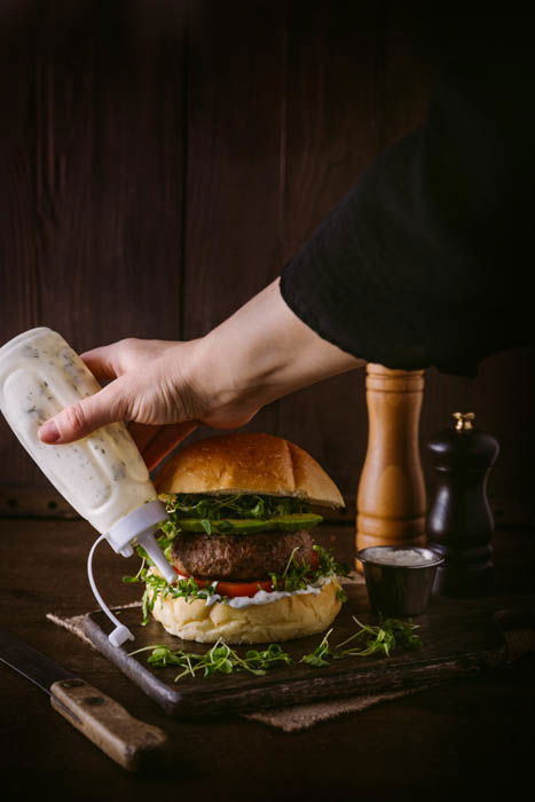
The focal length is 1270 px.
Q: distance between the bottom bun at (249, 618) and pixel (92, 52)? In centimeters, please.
My estimate is 59.2cm.
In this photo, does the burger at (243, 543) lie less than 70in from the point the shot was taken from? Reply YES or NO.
YES.
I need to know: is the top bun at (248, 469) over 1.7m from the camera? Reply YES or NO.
NO.
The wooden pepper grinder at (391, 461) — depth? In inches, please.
Approximately 36.1in.
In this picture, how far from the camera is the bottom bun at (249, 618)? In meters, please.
Depth: 0.746m.
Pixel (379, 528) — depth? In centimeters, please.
I'd estimate 91.5cm.
